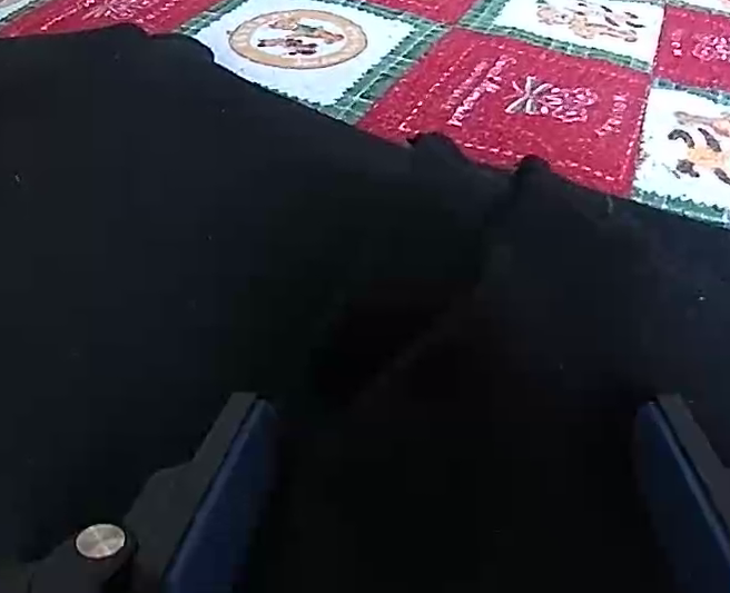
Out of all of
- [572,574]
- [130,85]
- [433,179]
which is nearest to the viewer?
[572,574]

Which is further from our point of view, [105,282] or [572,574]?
[105,282]

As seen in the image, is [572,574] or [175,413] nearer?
[572,574]

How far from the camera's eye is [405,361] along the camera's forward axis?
12.9cm

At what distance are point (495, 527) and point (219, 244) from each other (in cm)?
8.3

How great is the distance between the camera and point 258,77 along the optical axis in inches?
9.11

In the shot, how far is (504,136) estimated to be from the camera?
21.0cm

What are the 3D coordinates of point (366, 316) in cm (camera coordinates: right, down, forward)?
(0.0, 0.4, 13.7)

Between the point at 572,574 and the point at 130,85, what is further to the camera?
the point at 130,85

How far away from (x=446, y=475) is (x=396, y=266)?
0.150 feet

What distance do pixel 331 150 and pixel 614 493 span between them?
0.340ft

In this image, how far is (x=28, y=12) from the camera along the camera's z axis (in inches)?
11.32

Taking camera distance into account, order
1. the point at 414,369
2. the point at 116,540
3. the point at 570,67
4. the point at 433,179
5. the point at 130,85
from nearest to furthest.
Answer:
the point at 116,540 → the point at 414,369 → the point at 433,179 → the point at 130,85 → the point at 570,67

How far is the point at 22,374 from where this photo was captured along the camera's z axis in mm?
134

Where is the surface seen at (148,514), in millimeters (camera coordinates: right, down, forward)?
(-29, 29, 84)

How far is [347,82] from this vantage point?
0.759 ft

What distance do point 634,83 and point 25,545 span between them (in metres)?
0.247

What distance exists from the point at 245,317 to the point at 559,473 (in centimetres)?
6.9

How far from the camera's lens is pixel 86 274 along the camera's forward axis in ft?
0.483

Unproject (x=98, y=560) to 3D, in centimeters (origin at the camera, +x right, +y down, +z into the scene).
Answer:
(-3.2, 3.2, 7.4)

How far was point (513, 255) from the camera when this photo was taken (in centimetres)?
13.5

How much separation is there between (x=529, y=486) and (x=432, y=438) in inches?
0.75

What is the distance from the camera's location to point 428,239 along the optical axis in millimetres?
144
